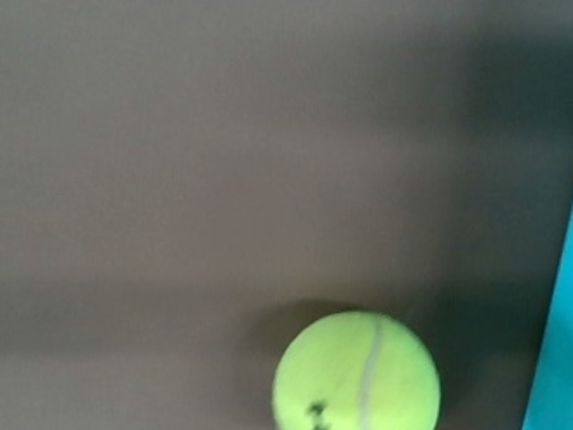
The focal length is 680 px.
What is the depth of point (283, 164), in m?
0.266
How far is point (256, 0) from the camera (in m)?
0.238
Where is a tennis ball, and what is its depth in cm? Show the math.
Pixel: (357, 394)
Endpoints: (272, 390), (440, 403)
Span in the image = sqrt((440 - 272)^2 + (403 - 390)^2) = 169 px
Actual span: about 6.7 cm
Depth = focal length * actual span / span in the image = 680 * 6.7 / 169 = 27.0 cm
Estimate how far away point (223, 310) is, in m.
0.294
